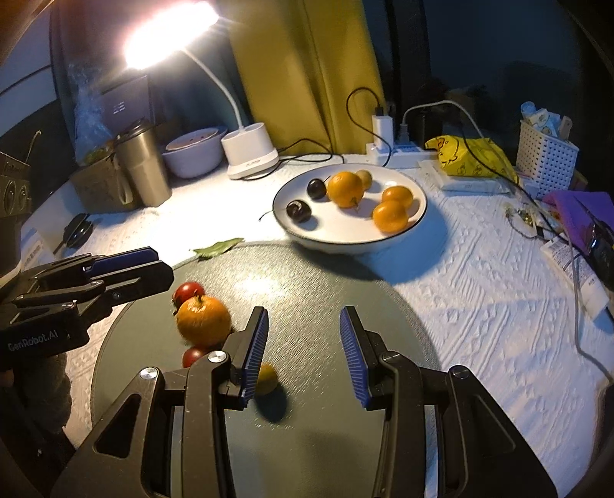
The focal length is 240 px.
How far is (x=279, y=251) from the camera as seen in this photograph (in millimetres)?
247

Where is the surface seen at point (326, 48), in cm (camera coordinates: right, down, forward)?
(3.7, -33.8, 28.6)

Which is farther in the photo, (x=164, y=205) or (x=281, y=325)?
(x=164, y=205)

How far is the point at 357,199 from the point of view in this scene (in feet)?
0.870

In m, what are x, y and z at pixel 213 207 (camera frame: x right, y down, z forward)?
(-0.142, -0.069, 0.349)

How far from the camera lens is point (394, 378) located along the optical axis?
0.224 ft

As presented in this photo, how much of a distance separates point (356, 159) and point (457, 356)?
368 mm

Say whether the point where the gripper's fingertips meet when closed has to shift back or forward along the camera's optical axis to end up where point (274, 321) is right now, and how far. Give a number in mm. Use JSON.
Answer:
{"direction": "forward", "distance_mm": 56}

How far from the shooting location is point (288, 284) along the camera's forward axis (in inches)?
8.38

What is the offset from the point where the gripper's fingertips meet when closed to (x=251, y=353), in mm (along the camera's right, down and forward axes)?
(-22, 4, -43)

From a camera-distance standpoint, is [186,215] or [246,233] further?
[186,215]

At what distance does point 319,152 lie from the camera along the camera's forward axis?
45.8 cm

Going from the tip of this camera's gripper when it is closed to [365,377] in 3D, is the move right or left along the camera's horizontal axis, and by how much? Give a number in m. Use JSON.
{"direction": "right", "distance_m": 0.021}

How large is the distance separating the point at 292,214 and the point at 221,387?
0.211 meters

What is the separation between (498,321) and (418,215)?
0.135 m

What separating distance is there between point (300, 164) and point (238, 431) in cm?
41.9

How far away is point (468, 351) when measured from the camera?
0.135 m

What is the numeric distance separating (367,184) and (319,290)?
0.170 m

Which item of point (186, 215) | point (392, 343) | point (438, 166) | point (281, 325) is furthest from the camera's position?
point (186, 215)

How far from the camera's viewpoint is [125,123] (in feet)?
1.275

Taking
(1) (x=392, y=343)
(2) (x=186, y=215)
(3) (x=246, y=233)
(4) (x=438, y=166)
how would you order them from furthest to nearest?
(2) (x=186, y=215) → (4) (x=438, y=166) → (3) (x=246, y=233) → (1) (x=392, y=343)

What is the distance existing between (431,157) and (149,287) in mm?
421

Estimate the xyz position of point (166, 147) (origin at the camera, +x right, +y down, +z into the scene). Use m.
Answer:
(-0.289, -0.218, 0.404)

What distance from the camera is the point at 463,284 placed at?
17.9 cm

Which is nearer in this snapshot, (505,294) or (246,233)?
(505,294)

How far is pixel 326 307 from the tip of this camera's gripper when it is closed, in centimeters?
6.2

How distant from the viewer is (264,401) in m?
0.136
